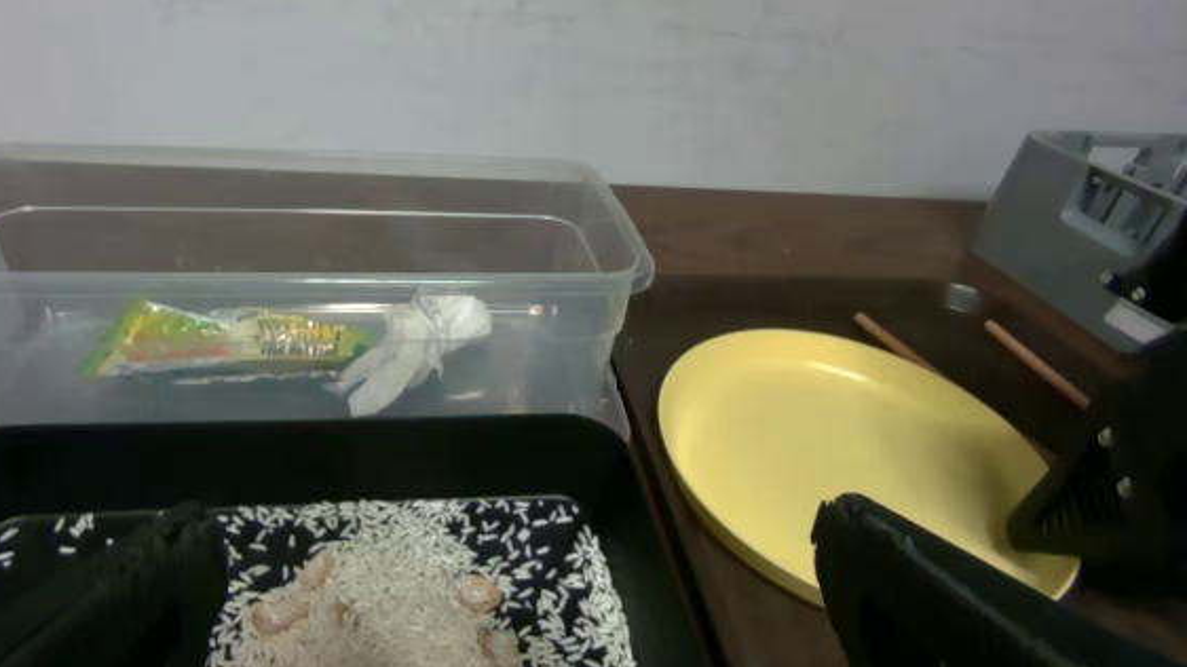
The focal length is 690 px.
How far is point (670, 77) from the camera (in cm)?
57.4
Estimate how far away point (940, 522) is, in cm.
30.6
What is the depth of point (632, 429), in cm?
34.8
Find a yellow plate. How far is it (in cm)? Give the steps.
Position in the image: (809, 418)
Opposite edges: (676, 469), (1039, 459)
Span in pixels = sqrt((1039 - 676)^2 + (469 - 459)^2) = 363 px
Real span: about 17.4 cm
Depth = focal length * real span / span in pixels = 690 * 17.4 / 363 = 33.1 cm
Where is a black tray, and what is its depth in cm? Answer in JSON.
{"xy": [1, 473], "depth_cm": 26.0}
